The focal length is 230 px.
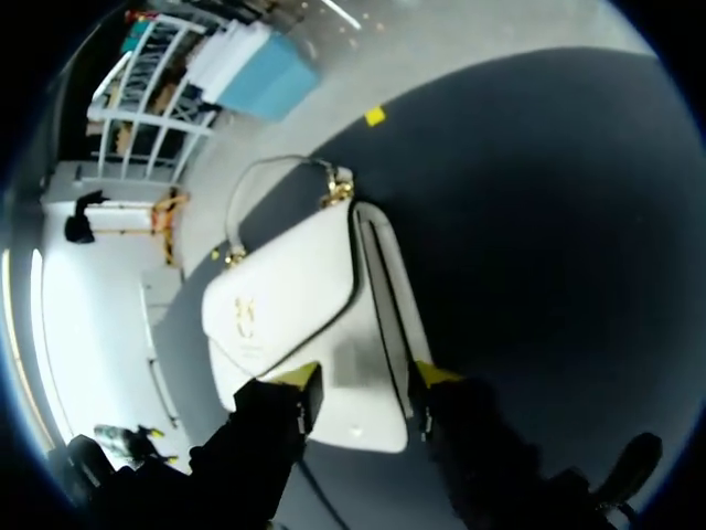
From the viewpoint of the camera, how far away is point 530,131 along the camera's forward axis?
0.099 m

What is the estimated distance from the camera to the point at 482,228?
0.123 metres

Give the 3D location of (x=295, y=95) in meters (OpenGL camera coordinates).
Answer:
(-0.447, 1.165, -1.154)

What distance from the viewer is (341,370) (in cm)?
10.5

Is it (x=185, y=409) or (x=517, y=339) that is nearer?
(x=517, y=339)

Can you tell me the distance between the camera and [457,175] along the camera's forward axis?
12.8 cm

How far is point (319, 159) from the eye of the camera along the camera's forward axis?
18.1 cm

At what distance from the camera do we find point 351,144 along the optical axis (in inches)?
6.46

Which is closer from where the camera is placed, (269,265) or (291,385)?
(291,385)

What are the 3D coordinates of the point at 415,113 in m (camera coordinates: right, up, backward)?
(0.037, 0.116, -0.137)

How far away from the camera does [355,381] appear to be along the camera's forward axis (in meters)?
0.100

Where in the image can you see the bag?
[292, 310]

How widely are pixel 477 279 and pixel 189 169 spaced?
3661mm

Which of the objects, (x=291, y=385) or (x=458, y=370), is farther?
(x=458, y=370)

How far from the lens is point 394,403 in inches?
3.55

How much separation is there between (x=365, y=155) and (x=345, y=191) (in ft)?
0.118

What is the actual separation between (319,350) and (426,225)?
9.6 cm

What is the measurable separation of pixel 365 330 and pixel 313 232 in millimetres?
53
